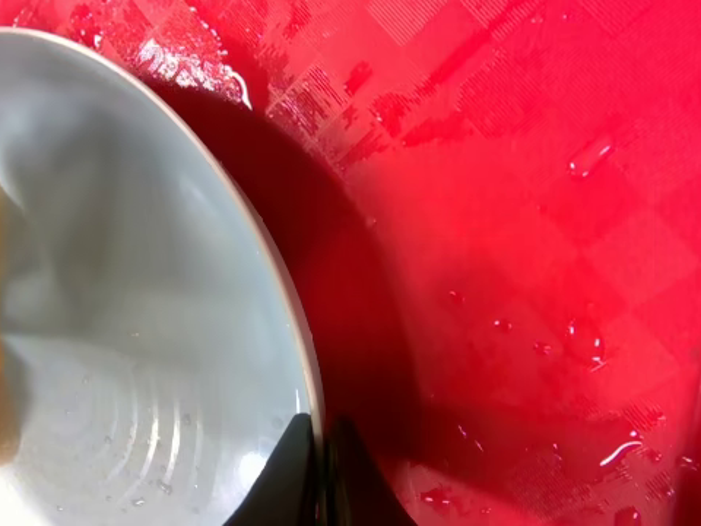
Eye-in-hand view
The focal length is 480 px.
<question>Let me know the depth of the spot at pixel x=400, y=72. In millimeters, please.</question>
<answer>91 mm.</answer>
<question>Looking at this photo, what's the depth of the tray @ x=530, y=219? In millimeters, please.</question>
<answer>87 mm.</answer>
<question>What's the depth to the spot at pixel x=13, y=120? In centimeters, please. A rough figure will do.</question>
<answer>12 cm.</answer>
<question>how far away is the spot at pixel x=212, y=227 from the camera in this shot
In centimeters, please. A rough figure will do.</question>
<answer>10 cm.</answer>
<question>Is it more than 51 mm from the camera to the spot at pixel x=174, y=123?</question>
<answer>Yes.</answer>
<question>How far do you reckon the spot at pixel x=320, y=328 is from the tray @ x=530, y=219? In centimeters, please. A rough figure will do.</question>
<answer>5 cm.</answer>
